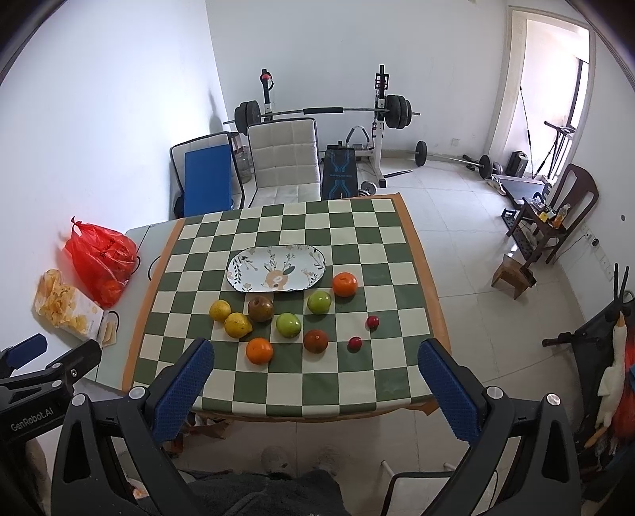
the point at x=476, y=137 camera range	209.4 centimeters
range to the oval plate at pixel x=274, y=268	67.5 centimeters
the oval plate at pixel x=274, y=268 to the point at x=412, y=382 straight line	46.3 centimeters
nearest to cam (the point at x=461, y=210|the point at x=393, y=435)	the point at x=393, y=435
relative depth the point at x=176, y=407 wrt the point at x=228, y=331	-45.5 centimeters
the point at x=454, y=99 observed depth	178.3 centimeters
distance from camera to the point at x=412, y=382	47.0 centimeters
